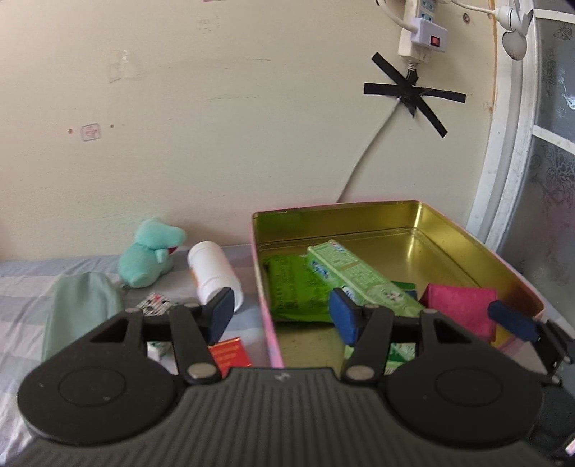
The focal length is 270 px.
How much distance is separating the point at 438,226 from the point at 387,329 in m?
0.394

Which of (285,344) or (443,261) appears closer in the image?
(285,344)

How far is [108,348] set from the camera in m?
0.063

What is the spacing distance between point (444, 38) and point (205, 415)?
47.0 cm

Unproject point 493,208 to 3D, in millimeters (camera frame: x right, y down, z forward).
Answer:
(504, -52, 482)

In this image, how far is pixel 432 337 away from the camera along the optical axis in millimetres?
72

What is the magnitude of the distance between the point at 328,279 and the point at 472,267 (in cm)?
23.1

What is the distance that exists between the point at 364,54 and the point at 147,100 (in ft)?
1.058

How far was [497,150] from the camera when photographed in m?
0.419

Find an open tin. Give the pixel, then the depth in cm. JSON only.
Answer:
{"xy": [395, 210], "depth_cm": 43.5}

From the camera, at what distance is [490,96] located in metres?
0.385

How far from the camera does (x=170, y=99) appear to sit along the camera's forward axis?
12.38 inches

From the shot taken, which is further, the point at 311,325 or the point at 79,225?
the point at 79,225

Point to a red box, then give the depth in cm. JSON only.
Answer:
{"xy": [230, 354], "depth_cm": 22.8}

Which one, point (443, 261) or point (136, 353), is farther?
point (443, 261)

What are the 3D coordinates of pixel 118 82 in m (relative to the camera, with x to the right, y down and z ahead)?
(-0.226, -0.208, 0.282)

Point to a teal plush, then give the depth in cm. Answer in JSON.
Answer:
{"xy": [151, 252], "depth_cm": 33.4}

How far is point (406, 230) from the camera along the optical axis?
0.458 meters

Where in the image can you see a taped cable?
(410,97)

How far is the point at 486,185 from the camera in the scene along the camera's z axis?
18.50 inches

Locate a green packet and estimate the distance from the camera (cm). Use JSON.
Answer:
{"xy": [288, 287], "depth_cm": 30.3}

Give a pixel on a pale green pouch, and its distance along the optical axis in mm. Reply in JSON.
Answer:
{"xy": [79, 305], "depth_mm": 259}

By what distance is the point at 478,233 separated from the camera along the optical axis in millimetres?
518
